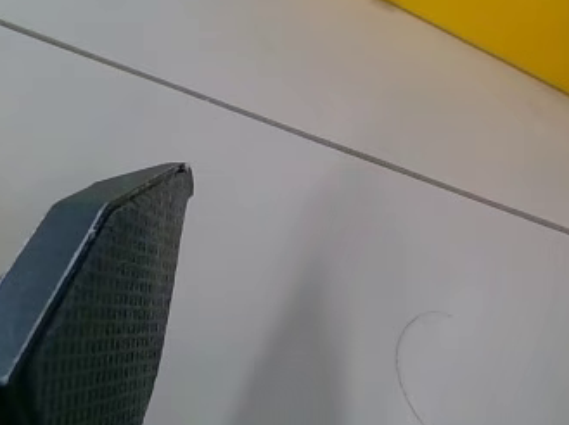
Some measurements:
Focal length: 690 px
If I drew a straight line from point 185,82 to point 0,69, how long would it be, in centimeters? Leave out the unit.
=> 5.1
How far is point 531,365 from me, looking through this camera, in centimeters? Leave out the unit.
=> 15.8
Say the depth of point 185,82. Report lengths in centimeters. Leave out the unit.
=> 21.0
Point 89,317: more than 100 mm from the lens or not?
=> no
